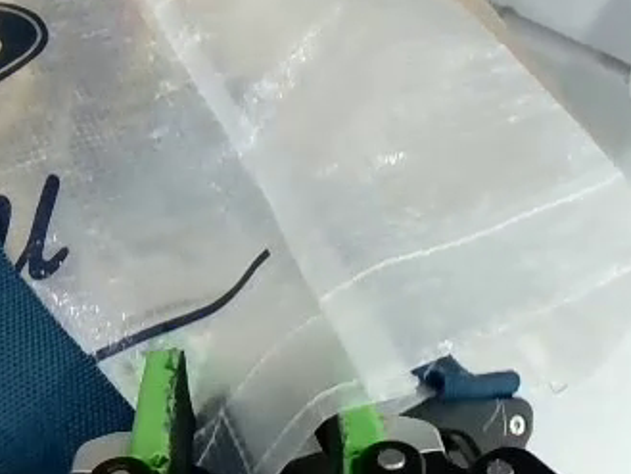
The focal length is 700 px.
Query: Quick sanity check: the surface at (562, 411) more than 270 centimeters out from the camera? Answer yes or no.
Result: No.
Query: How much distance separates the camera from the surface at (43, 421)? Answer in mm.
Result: 149 millimeters.
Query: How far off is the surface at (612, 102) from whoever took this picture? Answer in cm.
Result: 130 centimeters.
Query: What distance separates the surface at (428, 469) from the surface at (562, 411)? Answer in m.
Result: 1.15 meters.
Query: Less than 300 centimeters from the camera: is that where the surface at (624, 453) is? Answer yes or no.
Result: Yes.
